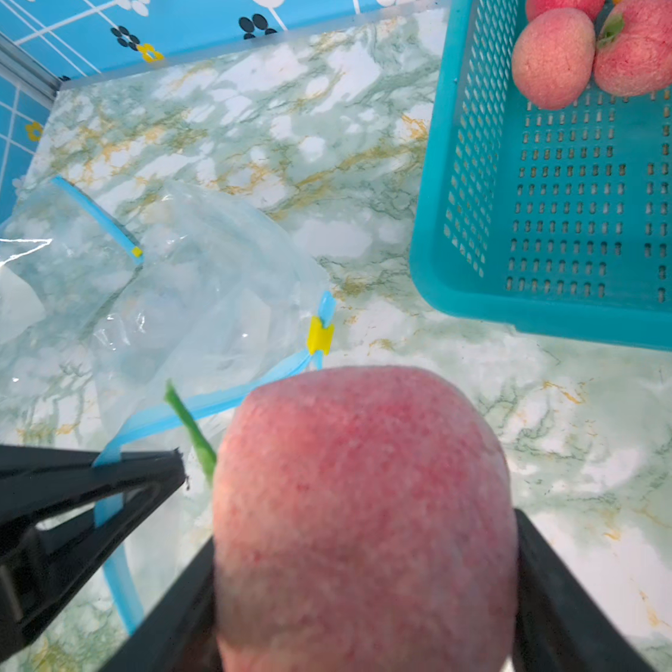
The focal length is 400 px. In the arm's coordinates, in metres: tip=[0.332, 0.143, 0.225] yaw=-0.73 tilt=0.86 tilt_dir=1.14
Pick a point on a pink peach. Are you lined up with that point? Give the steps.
Pink peach: pixel (363, 501)
Going straight down, the gripper lands at: (360, 534)
Error right in the image ≈ 0.012 m
Error up in the image ≈ 0.009 m
Image right, in the arm's axes = (cos(yaw), sin(yaw)) = (cos(-0.73), sin(-0.73)) = (0.745, -0.667)
Image up, in the arm's axes = (-sin(yaw), cos(yaw)) = (0.667, 0.745)
Move = error right × image right + error up × image up = 0.012 × (0.745, -0.667) + 0.009 × (0.667, 0.745) = (0.015, -0.001) m
Goal = tip + move = (0.332, 0.143) + (0.015, -0.001) = (0.347, 0.142) m
Distance to move = √(0.015² + (-0.001)²) = 0.015 m
Lined up (within 0.02 m)? 0.015 < 0.02, so yes
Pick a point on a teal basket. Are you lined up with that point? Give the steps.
Teal basket: pixel (569, 328)
Going straight down, the gripper lands at: (360, 534)
Error right in the image ≈ 0.071 m
Error up in the image ≈ 0.073 m
Image right, in the arm's axes = (cos(yaw), sin(yaw)) = (cos(-0.73), sin(-0.73)) = (0.745, -0.667)
Image up, in the arm's axes = (-sin(yaw), cos(yaw)) = (0.667, 0.745)
Move = error right × image right + error up × image up = 0.071 × (0.745, -0.667) + 0.073 × (0.667, 0.745) = (0.102, 0.007) m
Goal = tip + move = (0.332, 0.143) + (0.102, 0.007) = (0.434, 0.150) m
Distance to move = √(0.102² + 0.007²) = 0.102 m
Lined up (within 0.02 m)? 0.102 ≥ 0.02, so no
